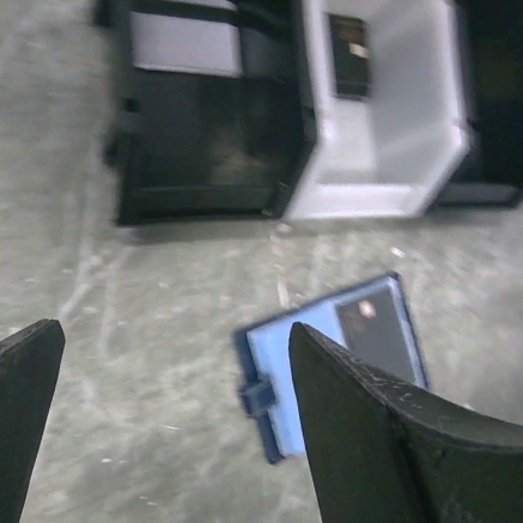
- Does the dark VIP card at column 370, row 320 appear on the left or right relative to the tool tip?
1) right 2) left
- 1
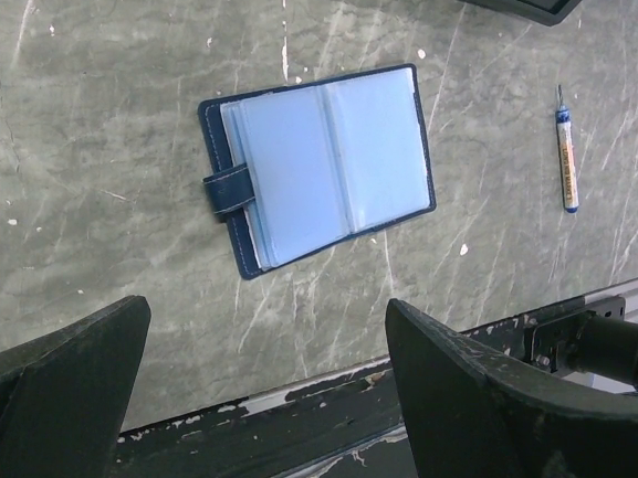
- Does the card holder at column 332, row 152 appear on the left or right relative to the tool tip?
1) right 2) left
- 1
